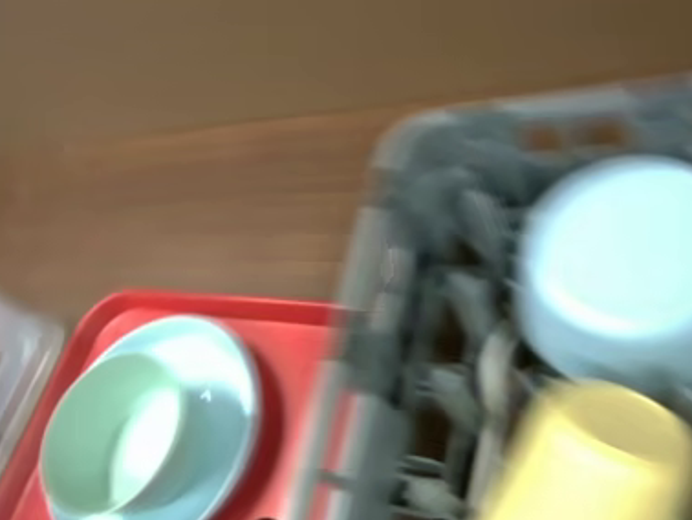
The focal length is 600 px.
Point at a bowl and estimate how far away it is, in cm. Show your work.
Pixel: (110, 456)
Endpoints: (110, 358), (114, 510)
Span in the image = √((114 − 110)² + (510 − 358)²) = 152 px
True span ≈ 11.0 cm
Depth = focal length × true span ÷ span in the image = 600 × 11.0 ÷ 152 = 43.4 cm
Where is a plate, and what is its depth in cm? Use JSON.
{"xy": [196, 346], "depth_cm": 46.1}
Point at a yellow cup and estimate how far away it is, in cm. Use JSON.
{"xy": [595, 495], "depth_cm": 20.7}
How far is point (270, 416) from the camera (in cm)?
41.8
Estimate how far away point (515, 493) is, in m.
0.229
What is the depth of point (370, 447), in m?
0.324
